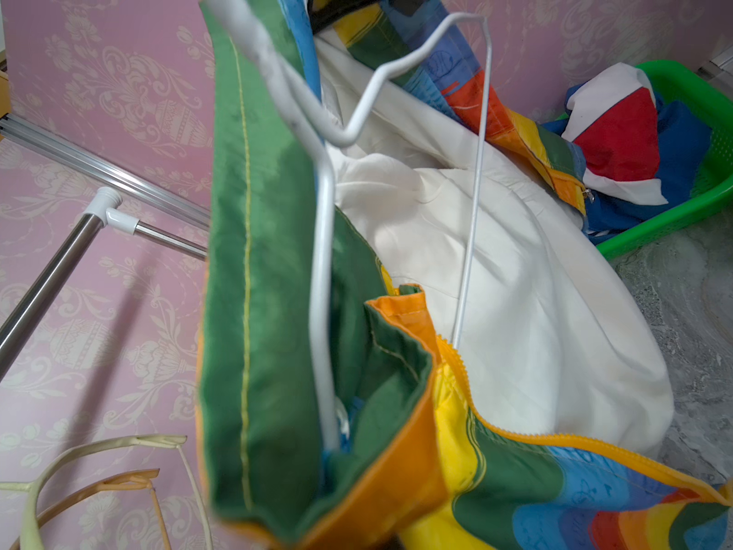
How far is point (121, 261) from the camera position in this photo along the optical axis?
0.572m

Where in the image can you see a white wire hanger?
(322, 285)

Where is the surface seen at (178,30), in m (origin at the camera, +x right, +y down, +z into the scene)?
(-0.293, -0.357, 0.447)

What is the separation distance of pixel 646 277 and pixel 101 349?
0.887m

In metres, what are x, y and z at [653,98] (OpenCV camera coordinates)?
(0.367, -0.214, 0.434)

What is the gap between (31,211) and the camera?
50.2 centimetres

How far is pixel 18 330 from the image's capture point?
25.3 centimetres

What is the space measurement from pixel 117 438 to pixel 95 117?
0.548 m

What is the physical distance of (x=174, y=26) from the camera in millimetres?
442

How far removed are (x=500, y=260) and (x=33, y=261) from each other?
2.348ft

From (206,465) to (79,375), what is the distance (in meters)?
0.608

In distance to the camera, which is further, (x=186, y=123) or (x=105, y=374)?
(x=186, y=123)

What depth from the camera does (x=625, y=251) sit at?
518mm

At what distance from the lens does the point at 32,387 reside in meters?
0.420

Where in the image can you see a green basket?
(732, 161)

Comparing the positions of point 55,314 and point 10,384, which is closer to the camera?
point 10,384

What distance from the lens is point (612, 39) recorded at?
0.510 meters

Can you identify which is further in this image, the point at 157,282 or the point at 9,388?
the point at 157,282

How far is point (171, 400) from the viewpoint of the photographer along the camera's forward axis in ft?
1.758
